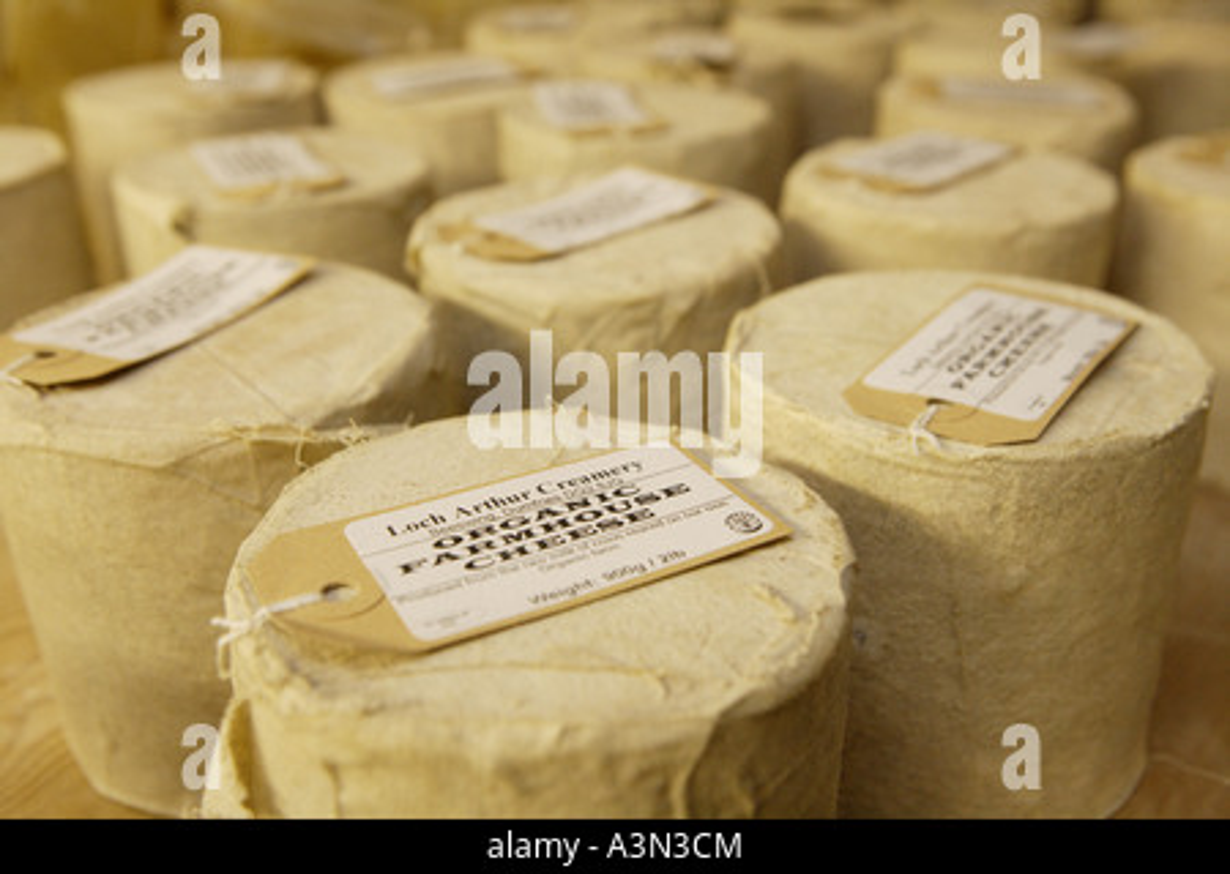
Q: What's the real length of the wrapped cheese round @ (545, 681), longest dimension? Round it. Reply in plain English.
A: Best guess, 4 inches.
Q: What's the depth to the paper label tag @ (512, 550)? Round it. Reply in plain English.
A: Close to 13 inches.
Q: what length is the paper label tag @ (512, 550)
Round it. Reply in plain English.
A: Somewhere around 4 inches.
